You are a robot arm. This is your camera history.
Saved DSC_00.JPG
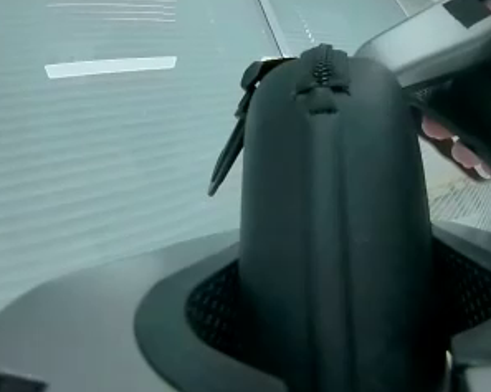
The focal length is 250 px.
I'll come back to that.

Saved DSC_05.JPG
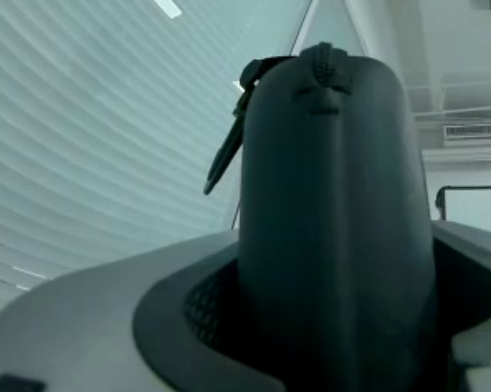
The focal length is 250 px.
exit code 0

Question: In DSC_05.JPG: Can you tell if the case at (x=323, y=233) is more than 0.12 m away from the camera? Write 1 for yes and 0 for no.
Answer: 0

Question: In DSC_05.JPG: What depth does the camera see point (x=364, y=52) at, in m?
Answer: ~1.130 m

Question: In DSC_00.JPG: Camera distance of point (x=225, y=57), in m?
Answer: ~0.541 m

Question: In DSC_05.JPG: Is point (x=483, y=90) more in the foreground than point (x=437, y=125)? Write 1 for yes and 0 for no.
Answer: 1

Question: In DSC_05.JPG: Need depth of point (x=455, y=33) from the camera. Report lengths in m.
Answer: ~1.405 m

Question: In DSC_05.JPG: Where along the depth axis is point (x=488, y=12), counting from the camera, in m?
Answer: ~1.015 m

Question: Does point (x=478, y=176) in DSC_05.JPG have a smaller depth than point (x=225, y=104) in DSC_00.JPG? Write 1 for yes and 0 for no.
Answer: 0

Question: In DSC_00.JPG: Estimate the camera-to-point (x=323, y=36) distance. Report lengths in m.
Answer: ~0.661 m

